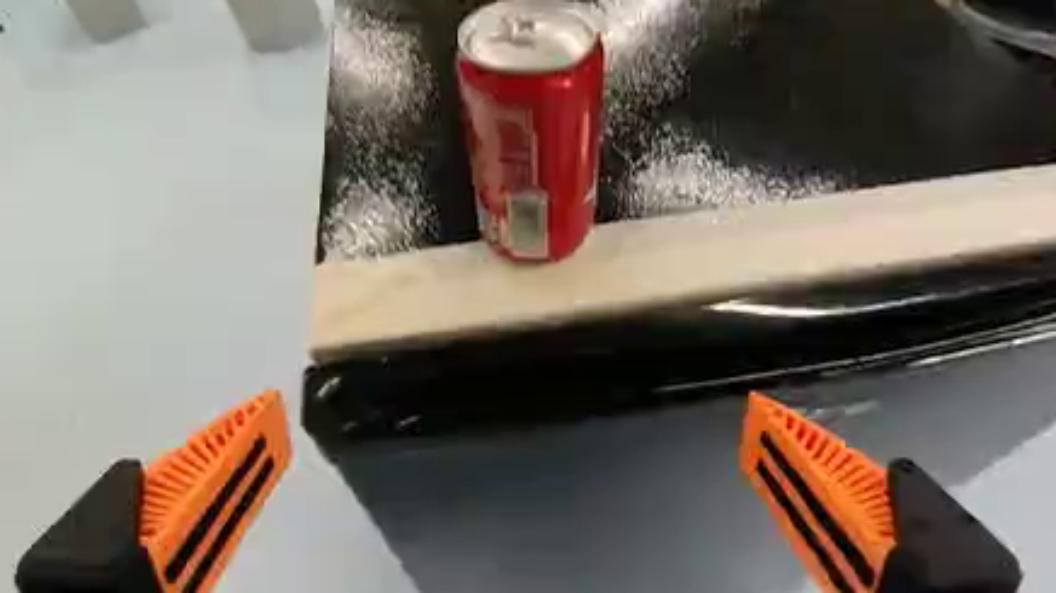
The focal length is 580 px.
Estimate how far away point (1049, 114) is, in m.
0.353
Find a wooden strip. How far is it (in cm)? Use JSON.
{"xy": [451, 291], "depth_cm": 27.2}
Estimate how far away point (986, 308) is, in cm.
27.9
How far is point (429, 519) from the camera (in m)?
0.330
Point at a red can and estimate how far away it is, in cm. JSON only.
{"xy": [531, 49], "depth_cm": 21.2}
